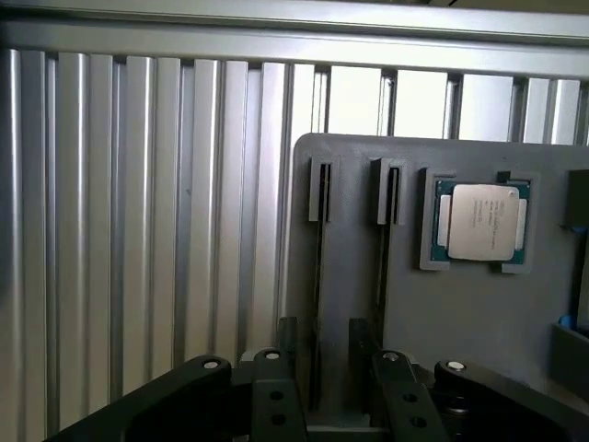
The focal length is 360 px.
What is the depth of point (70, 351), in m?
0.228
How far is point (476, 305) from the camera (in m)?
0.218
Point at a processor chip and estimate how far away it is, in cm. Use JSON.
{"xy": [483, 209], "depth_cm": 19.9}
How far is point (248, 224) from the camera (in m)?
0.225
